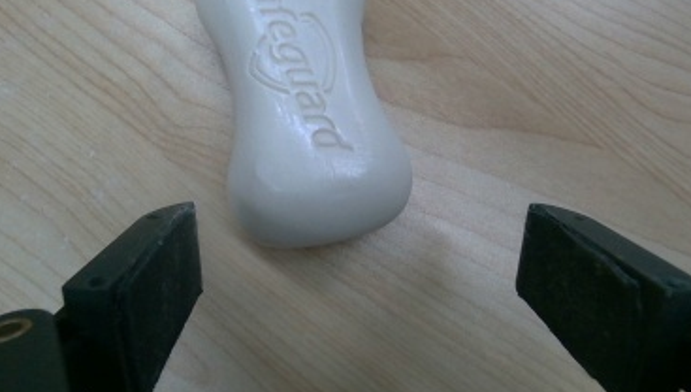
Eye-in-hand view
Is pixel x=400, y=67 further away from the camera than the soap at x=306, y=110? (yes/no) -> Yes.
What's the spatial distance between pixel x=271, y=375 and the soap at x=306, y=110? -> Roughly 7.9 cm in a straight line.
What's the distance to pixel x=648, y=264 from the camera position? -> Roughly 6.8 cm.
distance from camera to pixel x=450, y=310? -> 12.8 cm, roughly.
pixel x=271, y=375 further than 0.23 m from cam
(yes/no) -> No.
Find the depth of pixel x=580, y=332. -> Maybe 7.7 cm.
